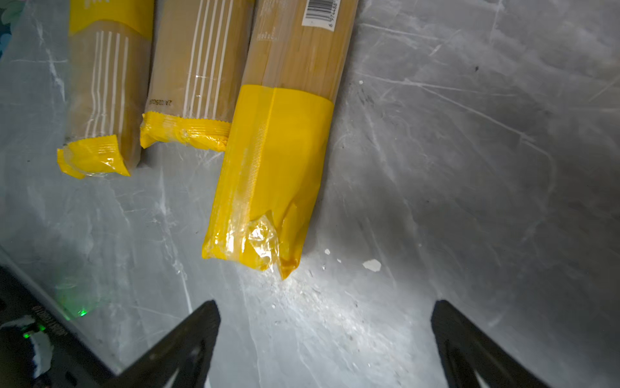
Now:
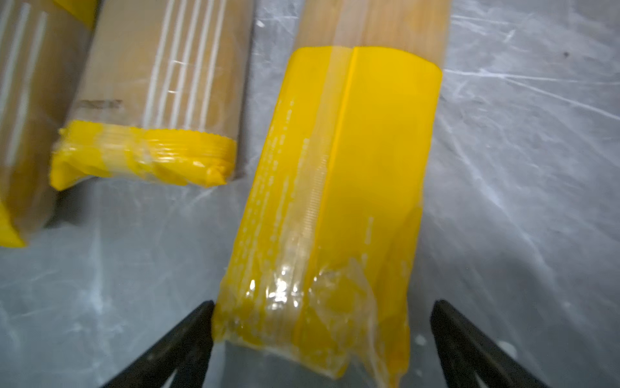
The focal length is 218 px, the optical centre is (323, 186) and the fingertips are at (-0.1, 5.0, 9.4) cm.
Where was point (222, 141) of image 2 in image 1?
[225, 125]
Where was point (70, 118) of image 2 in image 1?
[147, 109]
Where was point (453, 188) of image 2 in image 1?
[365, 165]
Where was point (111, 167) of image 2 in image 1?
[169, 138]
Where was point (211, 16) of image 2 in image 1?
[218, 44]
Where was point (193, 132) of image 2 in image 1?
[209, 120]
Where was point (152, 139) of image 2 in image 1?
[188, 124]
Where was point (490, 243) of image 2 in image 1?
[381, 203]
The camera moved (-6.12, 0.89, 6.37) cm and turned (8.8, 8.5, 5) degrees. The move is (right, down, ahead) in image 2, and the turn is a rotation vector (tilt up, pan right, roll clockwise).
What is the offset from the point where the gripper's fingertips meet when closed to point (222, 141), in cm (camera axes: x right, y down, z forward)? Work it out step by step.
Same point in image 1: (225, 125)
Lens distortion: small
Corrected for the turn = (225, 125) rotated by (-8.8, -8.5, -5) degrees = (183, 167)
Parallax in x = 183 - 222 = -39 px
Pixels from centre = 183 - 323 = -140 px
Depth = (focal length · move right - pixels from centre · move ahead) / parallax = (218 · (-6.12) - (-140) · 6.37) / (-39) = (-1334.16 - (-891.8)) / (-39) = -442.36 / (-39) = 11.3 cm
Right of the camera ≈ -5.3 cm
Down from the camera ≈ -2.2 cm
Offset = (right, down, depth) - fingertips = (-5.3, -2.2, 11.3) - (-0.1, 5.0, 9.4) = (-5.2, -7.2, 1.9) cm
Between the fingers? no
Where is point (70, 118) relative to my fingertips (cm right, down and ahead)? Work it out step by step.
Same point in image 1: (147, 109)
Lens distortion: small, but non-square pixels can throw off triangulation
Depth by eye ≈ 9.7 cm
Right of the camera ≈ -11.3 cm
Down from the camera ≈ -2.8 cm
Offset = (right, down, depth) - fingertips = (-11.3, -2.8, 9.7) - (-0.1, 5.0, 9.4) = (-11.2, -7.8, 0.3) cm
Between the fingers? no
